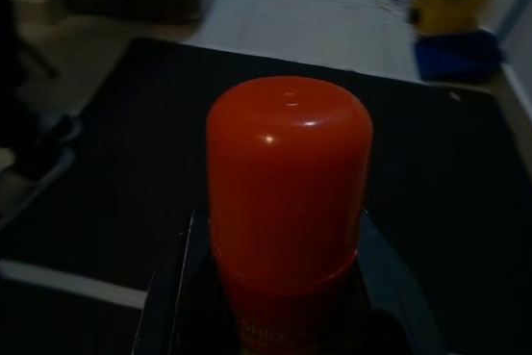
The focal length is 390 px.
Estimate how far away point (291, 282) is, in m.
0.06
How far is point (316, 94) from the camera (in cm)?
6.7
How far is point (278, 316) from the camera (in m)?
0.07
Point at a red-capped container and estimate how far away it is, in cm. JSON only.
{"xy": [289, 138], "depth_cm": 5.8}
